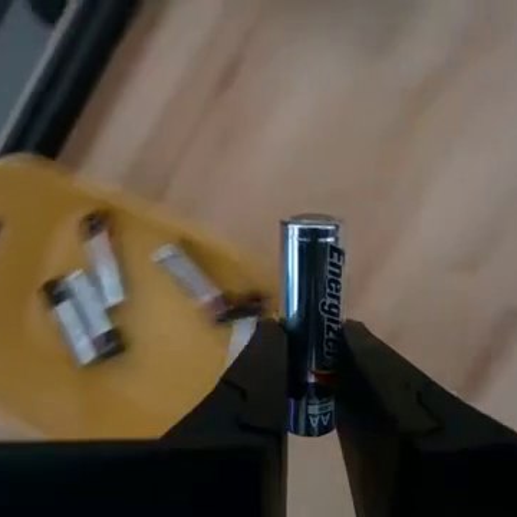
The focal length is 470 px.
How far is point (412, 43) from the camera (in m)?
0.220
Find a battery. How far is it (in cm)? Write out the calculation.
Pixel: (310, 323)
Edge pixels: (311, 214), (317, 435)
Span in pixels = sqrt((317 - 311)**2 + (435 - 214)**2) = 221 px
True span ~ 4.6 cm
Depth = focal length * true span / span in pixels = 470 * 4.6 / 221 = 9.8 cm
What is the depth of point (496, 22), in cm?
21.2
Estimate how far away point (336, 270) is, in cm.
9.6
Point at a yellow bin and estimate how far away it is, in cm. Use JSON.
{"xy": [17, 338], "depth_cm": 24.2}
